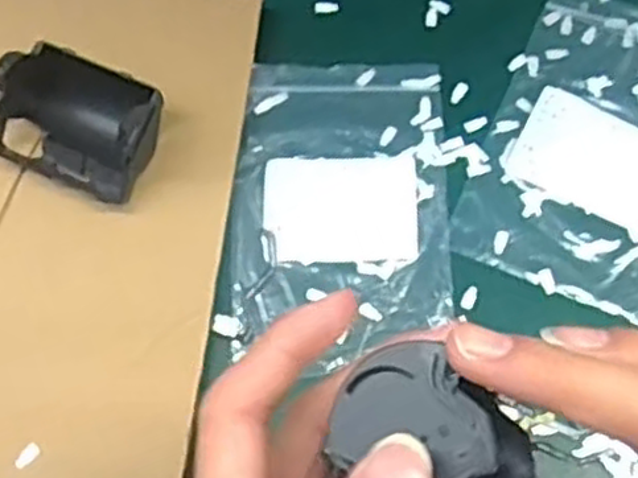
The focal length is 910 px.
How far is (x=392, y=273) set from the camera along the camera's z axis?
40.8 centimetres

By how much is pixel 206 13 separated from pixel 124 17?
0.04 meters

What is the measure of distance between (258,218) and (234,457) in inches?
7.77

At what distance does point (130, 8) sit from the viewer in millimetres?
454

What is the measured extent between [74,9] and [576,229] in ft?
0.88

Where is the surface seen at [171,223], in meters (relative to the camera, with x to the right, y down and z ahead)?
(-0.067, -0.007, 0.411)

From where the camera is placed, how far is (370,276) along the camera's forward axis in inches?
16.07

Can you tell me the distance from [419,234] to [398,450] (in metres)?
0.23

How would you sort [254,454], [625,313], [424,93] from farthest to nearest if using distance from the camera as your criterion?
[424,93] → [625,313] → [254,454]

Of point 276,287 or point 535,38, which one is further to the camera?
point 535,38

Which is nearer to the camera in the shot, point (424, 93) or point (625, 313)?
point (625, 313)

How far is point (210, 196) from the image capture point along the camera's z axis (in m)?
0.41

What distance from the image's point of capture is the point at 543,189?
425mm

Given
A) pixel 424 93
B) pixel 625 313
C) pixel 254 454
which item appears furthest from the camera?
pixel 424 93

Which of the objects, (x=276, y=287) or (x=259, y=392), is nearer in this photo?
(x=259, y=392)

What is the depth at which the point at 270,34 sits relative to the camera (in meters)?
0.46

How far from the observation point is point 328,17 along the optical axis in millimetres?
462

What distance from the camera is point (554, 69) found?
446 millimetres

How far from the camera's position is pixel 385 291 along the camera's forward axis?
0.41 metres

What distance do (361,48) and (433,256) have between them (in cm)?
11.6

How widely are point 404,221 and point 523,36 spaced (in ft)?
0.38

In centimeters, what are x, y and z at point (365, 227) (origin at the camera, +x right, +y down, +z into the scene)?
(2.1, -0.5, 41.7)

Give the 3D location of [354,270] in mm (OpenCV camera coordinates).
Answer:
(16, 14, 410)
